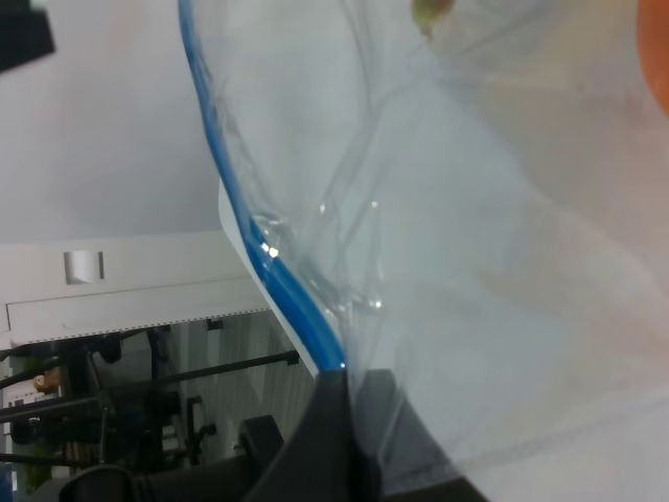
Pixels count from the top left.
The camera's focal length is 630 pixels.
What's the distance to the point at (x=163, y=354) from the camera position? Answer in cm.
431.5 centimeters
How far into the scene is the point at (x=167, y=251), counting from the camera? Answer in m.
1.270 meters
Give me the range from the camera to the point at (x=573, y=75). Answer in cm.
26.6 centimeters
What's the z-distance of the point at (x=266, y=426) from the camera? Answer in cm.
56.8 centimeters
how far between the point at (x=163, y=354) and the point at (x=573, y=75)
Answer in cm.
431.1 centimeters
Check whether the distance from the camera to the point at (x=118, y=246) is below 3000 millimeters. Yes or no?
yes
